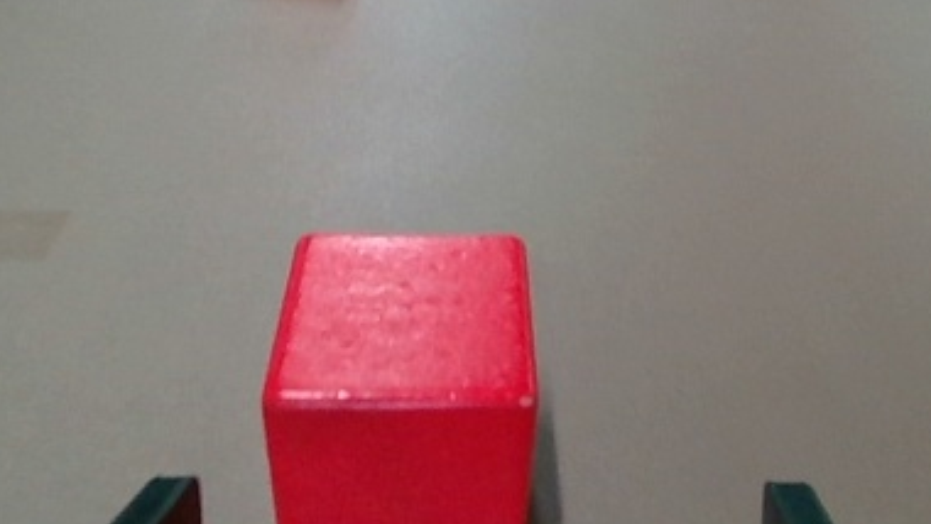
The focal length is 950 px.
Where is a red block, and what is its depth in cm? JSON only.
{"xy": [403, 361], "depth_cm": 17.7}
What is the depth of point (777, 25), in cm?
43.4
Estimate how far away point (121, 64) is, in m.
0.354
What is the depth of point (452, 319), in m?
0.187
